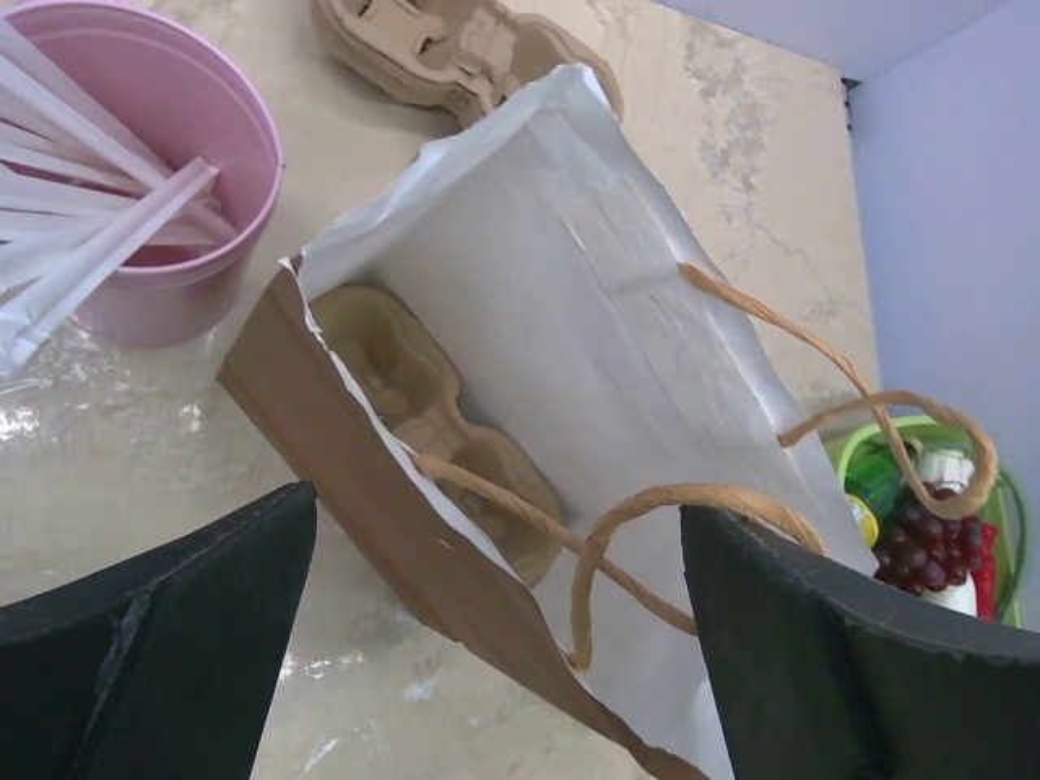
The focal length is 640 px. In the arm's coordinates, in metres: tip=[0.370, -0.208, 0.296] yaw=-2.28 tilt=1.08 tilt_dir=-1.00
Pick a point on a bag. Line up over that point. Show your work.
Bag: pixel (602, 342)
Spot straight below the gripper: (295, 498)
Gap right in the image ≈ 0.094 m
Gap up in the image ≈ 0.069 m
Image right, in the arm's axes = (cos(yaw), sin(yaw)) = (cos(-2.28), sin(-2.28)) = (-0.651, -0.759)
Image up, in the arm's axes = (-sin(yaw), cos(yaw)) = (0.759, -0.651)
Move = gap right * image right + gap up * image up = 0.094 * (-0.651, -0.759) + 0.069 * (0.759, -0.651) = (-0.009, -0.116) m
New position = tip + move = (0.370, -0.208) + (-0.009, -0.116) = (0.361, -0.324) m
Distance to move = sqrt((-0.009)^2 + (-0.116)^2) = 0.116 m
Lined up before the move (within 0.02 m)? 0.116 >= 0.02, so no
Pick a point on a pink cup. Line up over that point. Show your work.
Pink cup: pixel (174, 90)
Spot straight below the gripper: (295, 498)
Gap right in the image ≈ -0.082 m
Gap up in the image ≈ 0.179 m
Image right, in the arm's axes = (cos(yaw), sin(yaw)) = (cos(-2.28), sin(-2.28)) = (-0.651, -0.759)
Image up, in the arm's axes = (-sin(yaw), cos(yaw)) = (0.759, -0.651)
Move = gap right * image right + gap up * image up = -0.082 * (-0.651, -0.759) + 0.179 * (0.759, -0.651) = (0.189, -0.054) m
New position = tip + move = (0.370, -0.208) + (0.189, -0.054) = (0.559, -0.262) m
Distance to move = sqrt(0.189^2 + (-0.054)^2) = 0.197 m
Lined up before the move (within 0.02 m)? 0.197 >= 0.02, so no
